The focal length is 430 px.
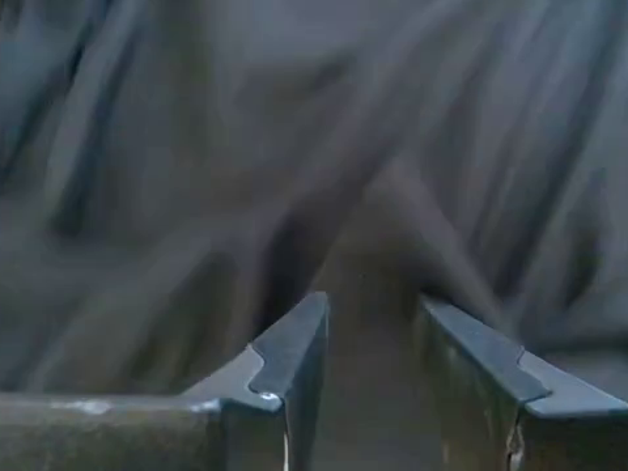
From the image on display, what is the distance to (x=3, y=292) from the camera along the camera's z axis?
182 mm

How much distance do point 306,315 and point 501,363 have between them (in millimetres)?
39

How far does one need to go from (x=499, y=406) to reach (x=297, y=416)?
1.23 inches

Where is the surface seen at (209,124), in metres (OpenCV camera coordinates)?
(-0.049, -0.052, 0.202)

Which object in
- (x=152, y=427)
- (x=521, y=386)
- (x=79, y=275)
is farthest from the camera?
(x=79, y=275)

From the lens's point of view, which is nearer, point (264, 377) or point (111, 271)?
point (264, 377)

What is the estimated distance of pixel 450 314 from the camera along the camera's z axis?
9.0cm

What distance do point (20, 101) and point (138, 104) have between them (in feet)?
0.185

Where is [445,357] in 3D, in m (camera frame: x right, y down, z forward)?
(0.025, 0.024, 0.081)

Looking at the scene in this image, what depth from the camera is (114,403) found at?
0.035 metres

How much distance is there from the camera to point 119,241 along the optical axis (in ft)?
0.637

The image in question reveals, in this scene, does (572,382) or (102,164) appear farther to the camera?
(102,164)

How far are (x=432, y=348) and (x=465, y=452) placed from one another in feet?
0.069

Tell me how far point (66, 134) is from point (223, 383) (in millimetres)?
188

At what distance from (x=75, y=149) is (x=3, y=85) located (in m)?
0.052

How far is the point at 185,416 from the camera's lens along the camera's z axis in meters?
0.035

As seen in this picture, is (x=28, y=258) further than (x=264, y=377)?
Yes

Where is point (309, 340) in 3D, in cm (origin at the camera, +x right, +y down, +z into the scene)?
(-0.1, 1.9, 7.7)

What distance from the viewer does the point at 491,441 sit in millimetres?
64

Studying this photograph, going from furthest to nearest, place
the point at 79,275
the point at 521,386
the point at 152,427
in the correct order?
the point at 79,275, the point at 521,386, the point at 152,427

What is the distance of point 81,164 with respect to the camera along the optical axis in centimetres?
19.8

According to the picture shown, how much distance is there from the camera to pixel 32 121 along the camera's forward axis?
0.209 metres

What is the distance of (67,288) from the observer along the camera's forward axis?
18.3 cm
